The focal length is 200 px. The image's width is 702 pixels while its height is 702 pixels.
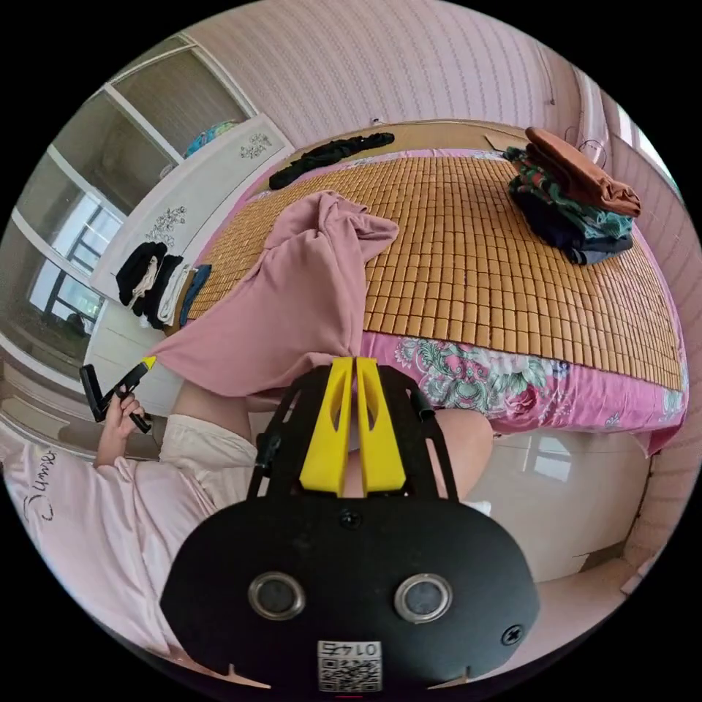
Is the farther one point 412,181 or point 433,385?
point 412,181

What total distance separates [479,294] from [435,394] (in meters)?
0.186

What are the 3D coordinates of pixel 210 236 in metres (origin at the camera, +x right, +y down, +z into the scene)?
(-0.839, -0.724, 0.917)

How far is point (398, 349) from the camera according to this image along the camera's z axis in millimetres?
321

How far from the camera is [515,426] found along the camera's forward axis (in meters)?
0.259

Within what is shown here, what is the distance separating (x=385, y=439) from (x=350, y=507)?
29 millimetres

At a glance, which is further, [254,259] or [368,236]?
[254,259]

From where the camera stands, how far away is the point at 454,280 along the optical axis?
0.320m

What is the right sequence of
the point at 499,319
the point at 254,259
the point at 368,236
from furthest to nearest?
1. the point at 254,259
2. the point at 368,236
3. the point at 499,319

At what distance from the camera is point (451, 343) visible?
0.962ft

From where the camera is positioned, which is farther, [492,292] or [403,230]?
[403,230]

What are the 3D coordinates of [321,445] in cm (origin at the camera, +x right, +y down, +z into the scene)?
(-1.1, 3.2, 7.0)

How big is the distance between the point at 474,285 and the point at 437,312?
9.0cm

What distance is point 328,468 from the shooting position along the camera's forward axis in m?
0.063

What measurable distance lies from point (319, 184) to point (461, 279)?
74.5 centimetres

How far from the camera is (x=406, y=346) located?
31.8 cm

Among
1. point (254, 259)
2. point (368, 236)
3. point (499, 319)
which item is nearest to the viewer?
point (499, 319)

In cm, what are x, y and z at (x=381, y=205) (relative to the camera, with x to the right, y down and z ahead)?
(8.1, -41.8, 46.7)

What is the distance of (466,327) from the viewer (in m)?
0.288

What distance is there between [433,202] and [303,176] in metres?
0.790

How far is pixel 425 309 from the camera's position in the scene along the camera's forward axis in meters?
0.321

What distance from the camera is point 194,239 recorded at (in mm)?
833

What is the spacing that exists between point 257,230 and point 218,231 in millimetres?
526
